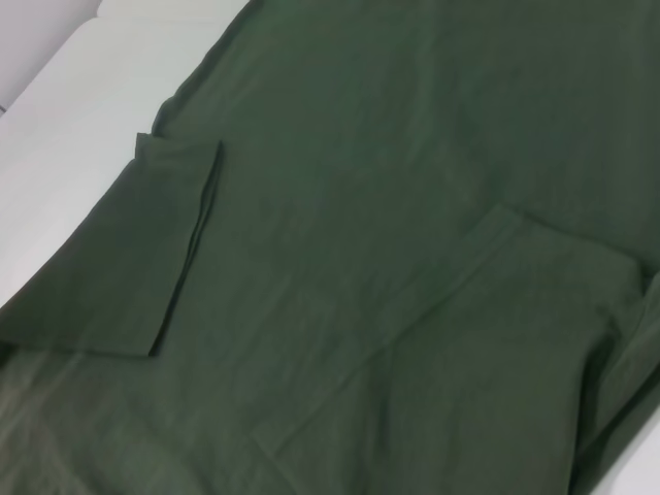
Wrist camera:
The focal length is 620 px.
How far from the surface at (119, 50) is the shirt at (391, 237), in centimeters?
48.2

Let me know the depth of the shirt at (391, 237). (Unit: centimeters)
36.9

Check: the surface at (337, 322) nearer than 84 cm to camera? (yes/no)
yes

